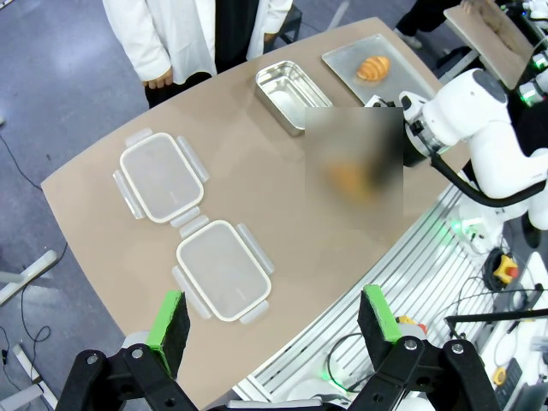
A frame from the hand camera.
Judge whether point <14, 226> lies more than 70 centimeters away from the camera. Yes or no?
Yes

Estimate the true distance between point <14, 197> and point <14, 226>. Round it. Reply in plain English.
About 17 centimeters apart.

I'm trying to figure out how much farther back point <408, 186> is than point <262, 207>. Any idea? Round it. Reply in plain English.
About 11 centimeters.

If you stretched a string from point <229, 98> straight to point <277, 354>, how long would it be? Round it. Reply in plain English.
About 64 centimeters, straight-line.

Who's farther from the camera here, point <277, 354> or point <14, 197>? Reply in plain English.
Probably point <14, 197>.

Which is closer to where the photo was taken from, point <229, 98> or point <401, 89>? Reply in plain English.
point <229, 98>

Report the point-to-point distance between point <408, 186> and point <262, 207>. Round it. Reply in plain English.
The distance is about 40 centimeters.

